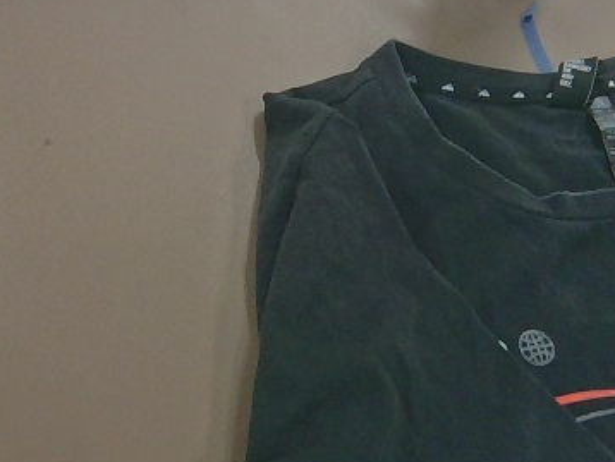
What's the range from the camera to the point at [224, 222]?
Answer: Its depth is about 37.1 centimetres.
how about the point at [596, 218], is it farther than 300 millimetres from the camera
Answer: Yes
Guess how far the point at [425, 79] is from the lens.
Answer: Looks like 43.7 centimetres.
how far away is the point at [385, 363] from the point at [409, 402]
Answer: Around 1.9 centimetres.
